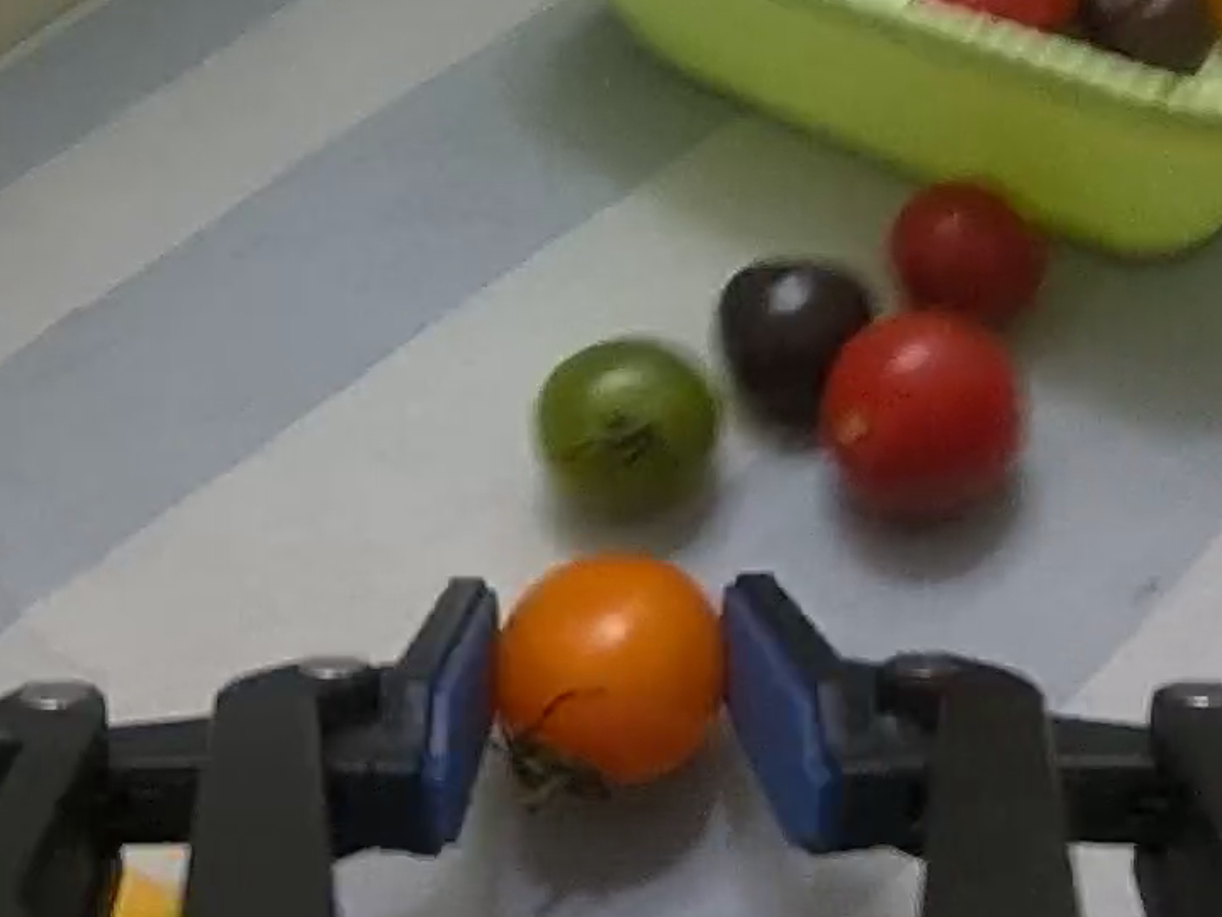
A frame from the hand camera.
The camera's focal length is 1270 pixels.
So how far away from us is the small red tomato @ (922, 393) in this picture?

178 millimetres

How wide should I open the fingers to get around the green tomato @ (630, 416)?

28 millimetres

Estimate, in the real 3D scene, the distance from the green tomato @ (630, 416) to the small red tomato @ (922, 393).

43 millimetres

